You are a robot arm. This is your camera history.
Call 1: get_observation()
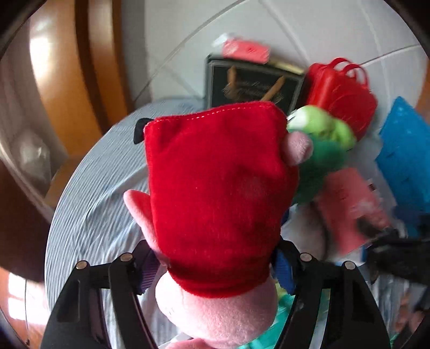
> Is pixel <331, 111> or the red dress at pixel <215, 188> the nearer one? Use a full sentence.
Between pixel <331, 111> and the red dress at pixel <215, 188>, the one more in the foreground is the red dress at pixel <215, 188>.
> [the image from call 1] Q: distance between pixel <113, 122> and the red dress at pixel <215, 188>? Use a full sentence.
The distance from pixel <113, 122> to the red dress at pixel <215, 188> is 19.2 inches.
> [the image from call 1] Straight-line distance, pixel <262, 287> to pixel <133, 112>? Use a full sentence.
The 3D distance between pixel <262, 287> and pixel <133, 112> comes to 20.3 inches.
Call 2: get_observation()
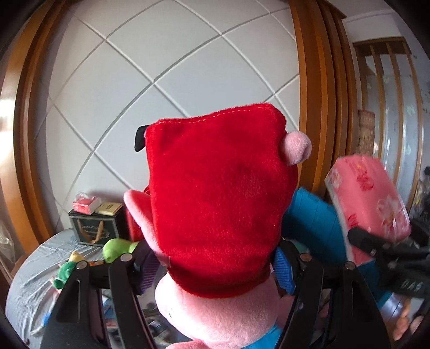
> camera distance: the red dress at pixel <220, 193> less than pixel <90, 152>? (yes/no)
yes
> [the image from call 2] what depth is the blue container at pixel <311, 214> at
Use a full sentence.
From the look of it, the blue container at pixel <311, 214> is 20.3 inches from the camera.
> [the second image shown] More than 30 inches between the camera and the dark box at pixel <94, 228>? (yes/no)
no
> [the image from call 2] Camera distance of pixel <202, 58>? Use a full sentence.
The estimated depth of pixel <202, 58> from the camera is 22.7 inches.
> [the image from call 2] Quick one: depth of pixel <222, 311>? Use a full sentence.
Seen from the camera, pixel <222, 311> lies at a depth of 2.7 inches.
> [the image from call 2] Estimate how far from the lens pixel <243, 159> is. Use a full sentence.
Seen from the camera, pixel <243, 159> lies at a depth of 2.8 inches.
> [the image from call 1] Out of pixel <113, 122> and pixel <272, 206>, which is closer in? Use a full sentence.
Looking at pixel <113, 122> and pixel <272, 206>, the camera sits closer to pixel <272, 206>.
